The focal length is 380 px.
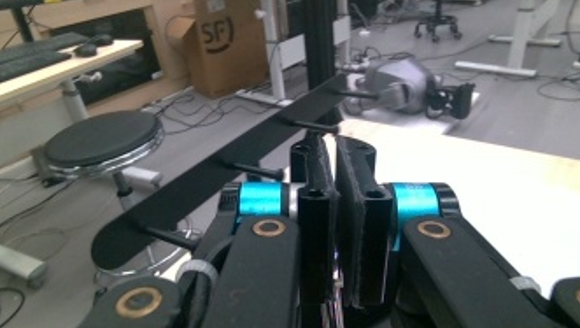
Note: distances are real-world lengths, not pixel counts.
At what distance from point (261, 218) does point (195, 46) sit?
8.304ft

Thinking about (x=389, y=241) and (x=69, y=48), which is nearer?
(x=389, y=241)

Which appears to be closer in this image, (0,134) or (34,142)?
(0,134)

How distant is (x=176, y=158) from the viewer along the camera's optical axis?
6.363ft

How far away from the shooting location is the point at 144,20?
241.3 centimetres

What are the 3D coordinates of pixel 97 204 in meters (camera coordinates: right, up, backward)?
(-0.844, -0.177, -1.673)

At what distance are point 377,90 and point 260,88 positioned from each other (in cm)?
91.1

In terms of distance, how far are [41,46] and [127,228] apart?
61.69 inches

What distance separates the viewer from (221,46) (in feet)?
8.021

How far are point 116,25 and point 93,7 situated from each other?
161 millimetres

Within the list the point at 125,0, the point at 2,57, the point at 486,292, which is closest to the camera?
the point at 486,292

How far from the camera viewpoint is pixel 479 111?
79.86 inches

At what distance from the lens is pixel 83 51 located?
51.33 inches

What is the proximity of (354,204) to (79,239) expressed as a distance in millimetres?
1659

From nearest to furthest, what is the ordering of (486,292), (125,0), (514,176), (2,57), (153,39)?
1. (486,292)
2. (514,176)
3. (2,57)
4. (125,0)
5. (153,39)

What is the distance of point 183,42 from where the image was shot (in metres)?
2.509

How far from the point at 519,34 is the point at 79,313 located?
2.631 metres

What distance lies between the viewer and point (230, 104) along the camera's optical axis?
2469 mm

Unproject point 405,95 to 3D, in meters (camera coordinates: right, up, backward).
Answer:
(0.569, 0.335, -1.862)

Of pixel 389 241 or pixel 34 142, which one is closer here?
pixel 389 241

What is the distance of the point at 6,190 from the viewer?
73.36 inches

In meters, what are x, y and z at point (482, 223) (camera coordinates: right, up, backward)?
(0.218, -0.068, -0.425)

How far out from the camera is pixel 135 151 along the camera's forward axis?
3.211 feet
